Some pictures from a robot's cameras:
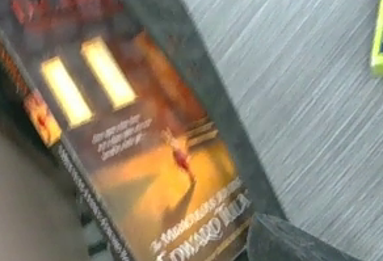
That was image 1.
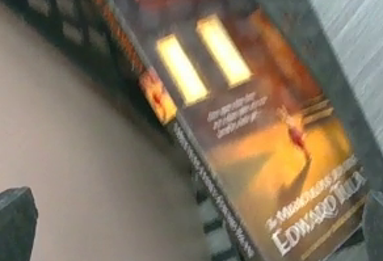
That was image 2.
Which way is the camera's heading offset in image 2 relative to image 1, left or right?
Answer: Left
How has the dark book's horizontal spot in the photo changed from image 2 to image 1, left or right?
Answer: Left
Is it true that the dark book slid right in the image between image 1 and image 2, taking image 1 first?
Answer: Yes
